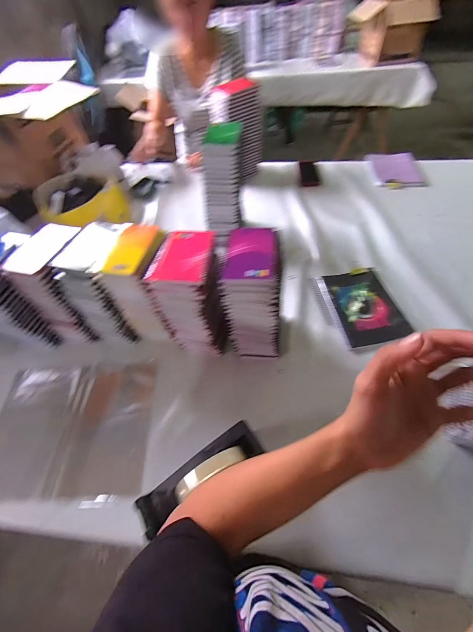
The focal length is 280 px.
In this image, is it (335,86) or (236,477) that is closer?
(236,477)

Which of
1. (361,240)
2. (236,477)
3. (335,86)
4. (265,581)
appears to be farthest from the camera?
(335,86)

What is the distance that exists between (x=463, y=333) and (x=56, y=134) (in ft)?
3.930

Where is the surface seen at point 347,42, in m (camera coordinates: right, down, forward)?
(0.751, -1.845, 1.863)

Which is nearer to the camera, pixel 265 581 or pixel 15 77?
pixel 265 581

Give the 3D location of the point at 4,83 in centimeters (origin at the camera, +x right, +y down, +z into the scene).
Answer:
(-84.9, -84.6, 100.8)

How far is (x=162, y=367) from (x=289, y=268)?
0.421m

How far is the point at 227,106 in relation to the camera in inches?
32.70

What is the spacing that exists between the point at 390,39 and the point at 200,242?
200.5 cm

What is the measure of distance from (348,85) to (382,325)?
1951 mm

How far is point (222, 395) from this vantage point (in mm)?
567

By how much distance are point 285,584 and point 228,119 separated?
3.385 ft

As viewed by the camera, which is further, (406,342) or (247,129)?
(247,129)

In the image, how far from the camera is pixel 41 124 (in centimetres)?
85.3

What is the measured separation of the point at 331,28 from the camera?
70.23 inches

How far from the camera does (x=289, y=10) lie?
5.702ft

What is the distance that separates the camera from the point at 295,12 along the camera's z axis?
1741 millimetres

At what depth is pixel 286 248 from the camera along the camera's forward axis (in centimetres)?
79.6

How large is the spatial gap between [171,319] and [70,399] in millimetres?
269

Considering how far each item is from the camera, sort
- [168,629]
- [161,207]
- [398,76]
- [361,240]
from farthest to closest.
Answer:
[398,76] → [161,207] → [361,240] → [168,629]

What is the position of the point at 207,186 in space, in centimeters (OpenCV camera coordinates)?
(-7.3, -32.9, 70.3)

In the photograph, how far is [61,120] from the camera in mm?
1005

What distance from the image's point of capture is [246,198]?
95.1 centimetres
